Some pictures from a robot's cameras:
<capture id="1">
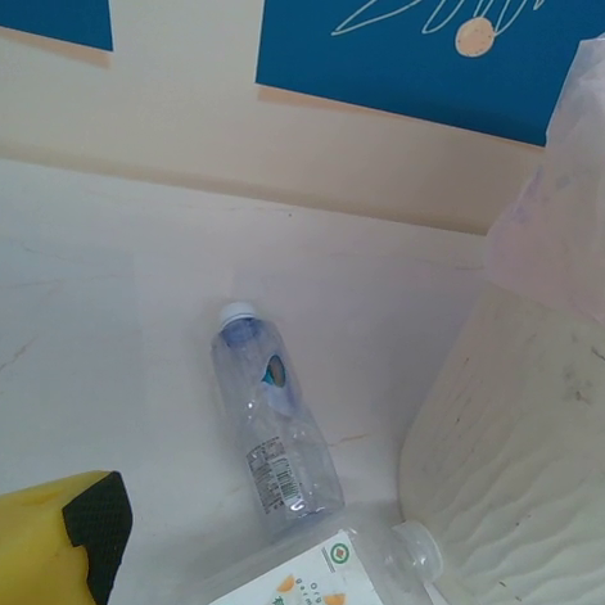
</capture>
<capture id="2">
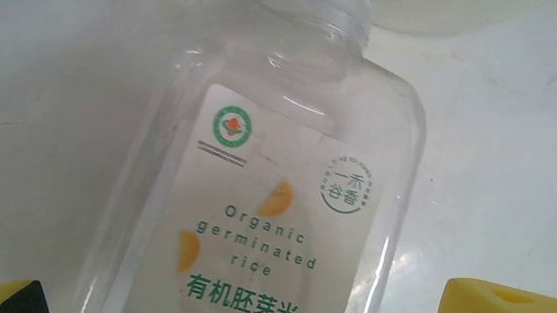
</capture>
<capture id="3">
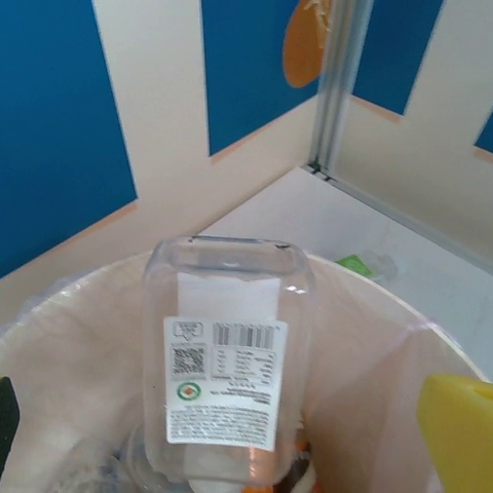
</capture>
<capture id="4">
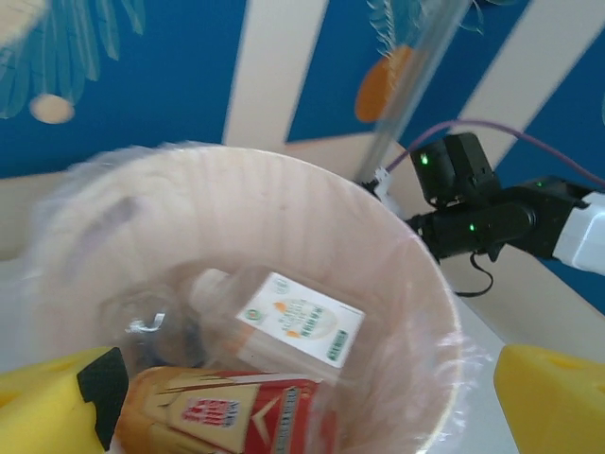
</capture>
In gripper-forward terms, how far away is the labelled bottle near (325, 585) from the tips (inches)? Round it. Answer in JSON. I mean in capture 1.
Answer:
{"answer_in": 5}
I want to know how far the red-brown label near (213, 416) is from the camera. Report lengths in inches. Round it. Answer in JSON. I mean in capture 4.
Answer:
{"answer_in": 9}
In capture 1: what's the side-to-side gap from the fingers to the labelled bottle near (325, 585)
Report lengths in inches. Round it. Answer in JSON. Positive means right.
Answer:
{"right_in": -1}
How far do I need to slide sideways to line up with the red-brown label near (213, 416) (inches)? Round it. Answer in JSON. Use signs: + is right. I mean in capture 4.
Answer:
{"right_in": -2}
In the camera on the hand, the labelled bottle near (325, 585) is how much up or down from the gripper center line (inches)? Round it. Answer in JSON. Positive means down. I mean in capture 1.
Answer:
{"down_in": 7}
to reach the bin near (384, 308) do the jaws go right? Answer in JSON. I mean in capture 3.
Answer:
{"answer": true}
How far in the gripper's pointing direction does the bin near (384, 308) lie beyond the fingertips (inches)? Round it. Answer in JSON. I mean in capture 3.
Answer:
{"answer_in": 4}
